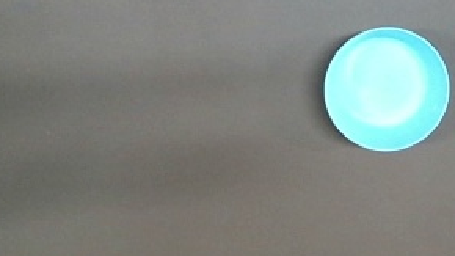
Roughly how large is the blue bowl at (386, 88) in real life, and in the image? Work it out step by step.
True size: about 12.4 cm
Edges: (323, 89), (451, 89)
Size in pixels = 451 - 323 = 128 px
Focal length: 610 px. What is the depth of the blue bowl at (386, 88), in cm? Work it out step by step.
Distance from the camera = focal length * true size / size in pixels = 610 * 12.4 / 128 = 59.1 cm
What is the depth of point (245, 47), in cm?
61.5
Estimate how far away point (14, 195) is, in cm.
63.2
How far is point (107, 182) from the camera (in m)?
0.630
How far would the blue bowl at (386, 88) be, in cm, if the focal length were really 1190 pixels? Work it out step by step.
Distance from the camera = focal length * true size / size in pixels = 1190 * 12.4 / 128 = 115.3 cm
